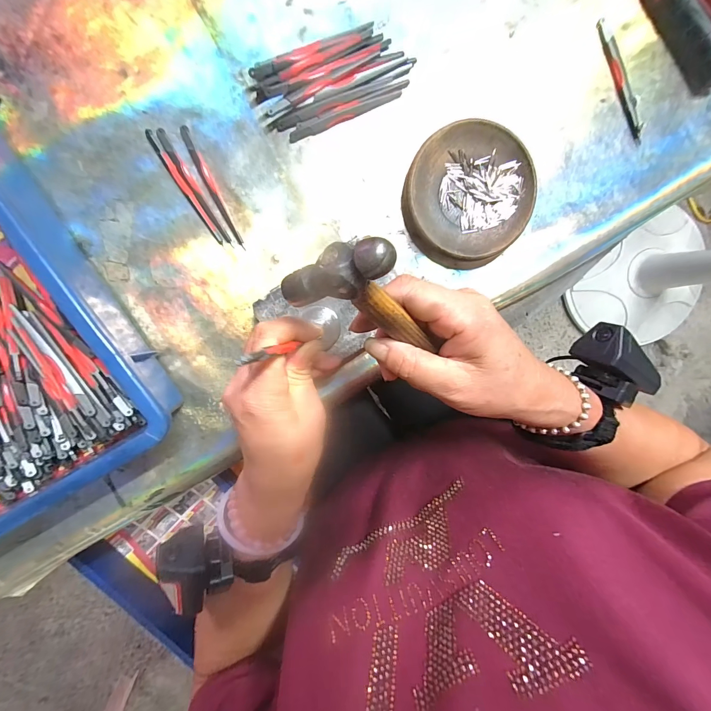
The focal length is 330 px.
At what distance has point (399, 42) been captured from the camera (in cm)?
27.9

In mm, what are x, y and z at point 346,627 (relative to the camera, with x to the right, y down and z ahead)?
(-6, 174, 210)

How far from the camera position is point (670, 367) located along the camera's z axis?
2.911ft

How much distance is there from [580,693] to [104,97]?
496mm

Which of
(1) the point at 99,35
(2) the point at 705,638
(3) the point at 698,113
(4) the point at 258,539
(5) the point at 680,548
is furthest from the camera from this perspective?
(3) the point at 698,113

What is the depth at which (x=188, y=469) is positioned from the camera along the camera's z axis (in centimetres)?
32.2

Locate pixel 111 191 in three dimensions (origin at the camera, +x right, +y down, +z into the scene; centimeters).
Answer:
(-21.1, -14.2, 28.4)

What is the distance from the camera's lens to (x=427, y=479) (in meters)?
0.292

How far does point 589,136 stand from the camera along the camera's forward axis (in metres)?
0.300

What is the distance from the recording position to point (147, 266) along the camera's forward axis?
29.3 centimetres

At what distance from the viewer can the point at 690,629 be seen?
0.477 feet

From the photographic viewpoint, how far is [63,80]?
10.66 inches

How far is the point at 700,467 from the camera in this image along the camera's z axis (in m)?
0.242

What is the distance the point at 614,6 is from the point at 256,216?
1.185 feet

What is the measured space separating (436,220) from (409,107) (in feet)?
0.328

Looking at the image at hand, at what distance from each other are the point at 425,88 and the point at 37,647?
1.574 metres

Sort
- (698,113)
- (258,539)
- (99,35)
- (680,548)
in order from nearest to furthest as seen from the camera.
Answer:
(680,548) → (258,539) → (99,35) → (698,113)

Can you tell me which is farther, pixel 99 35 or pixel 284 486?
pixel 99 35

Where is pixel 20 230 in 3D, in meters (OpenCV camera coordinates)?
(-0.221, -0.082, 0.217)

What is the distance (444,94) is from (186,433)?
0.391 metres

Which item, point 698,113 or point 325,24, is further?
point 698,113

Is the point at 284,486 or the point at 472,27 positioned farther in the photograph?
the point at 472,27

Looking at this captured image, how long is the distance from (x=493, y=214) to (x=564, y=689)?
321 millimetres
